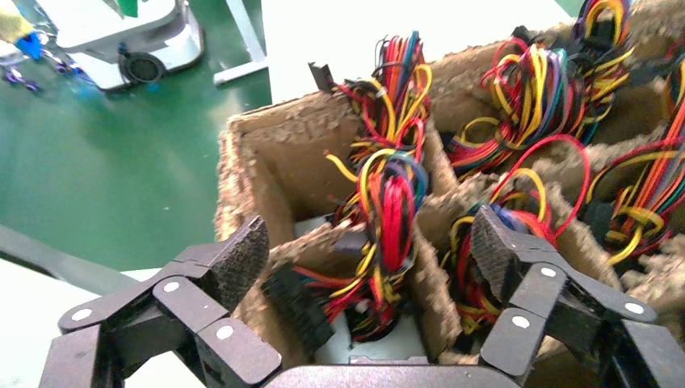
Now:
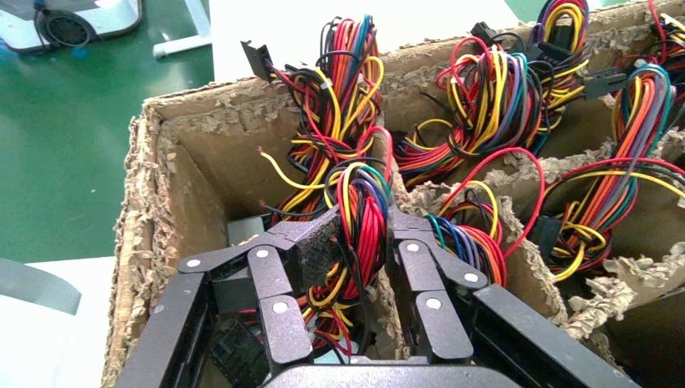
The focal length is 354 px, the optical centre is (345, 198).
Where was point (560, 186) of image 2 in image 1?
[610, 172]
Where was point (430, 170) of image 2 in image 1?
[481, 164]
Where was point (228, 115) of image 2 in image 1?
[296, 126]
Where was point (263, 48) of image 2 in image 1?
[325, 67]
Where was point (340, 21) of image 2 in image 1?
[391, 38]
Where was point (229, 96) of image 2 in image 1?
[297, 109]
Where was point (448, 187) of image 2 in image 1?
[497, 178]
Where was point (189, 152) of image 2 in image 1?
[264, 159]
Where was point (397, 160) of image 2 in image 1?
[449, 157]
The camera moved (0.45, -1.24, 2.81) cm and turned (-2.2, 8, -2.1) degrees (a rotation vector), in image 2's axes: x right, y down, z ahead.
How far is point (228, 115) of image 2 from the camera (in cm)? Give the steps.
Match in image 1: (296, 126)
Lens distortion: small
Corrected for the turn = (296, 126) rotated by (2.2, -8, 2.1) degrees = (247, 107)
Shift in x = 247 - 228 = 19 px
Pixels from centre = 247 - 345 = -98 px
Depth = (focal length * move right - pixels from centre * move ahead) / shift = (354 * 0.45 - (-98) * 2.81) / 19 = (159.3 - (-275.38)) / 19 = 434.68 / 19 = 22.9 cm
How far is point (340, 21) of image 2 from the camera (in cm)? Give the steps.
Match in image 1: (391, 38)
Lens distortion: small
Corrected for the turn = (391, 38) rotated by (2.2, -8, 2.1) degrees = (348, 24)
Shift in x = 348 - 340 = 8 px, too small to triangulate
Depth ~ 18.7 cm
